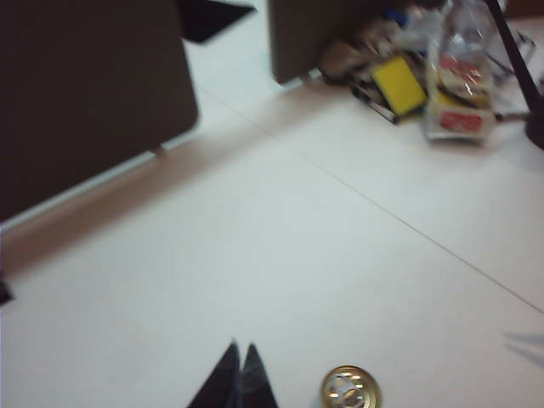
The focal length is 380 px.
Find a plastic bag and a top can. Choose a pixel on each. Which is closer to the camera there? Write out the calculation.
Plastic bag: at (459, 81), depth ≈ 72.4 cm
Top can: at (350, 388), depth ≈ 34.3 cm
Compare the depths: 34.3 < 72.4
Closer: top can
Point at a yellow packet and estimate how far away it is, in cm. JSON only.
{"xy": [399, 83], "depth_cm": 79.6}
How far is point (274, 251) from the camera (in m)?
0.58
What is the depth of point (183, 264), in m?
0.57
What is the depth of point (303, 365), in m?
0.47
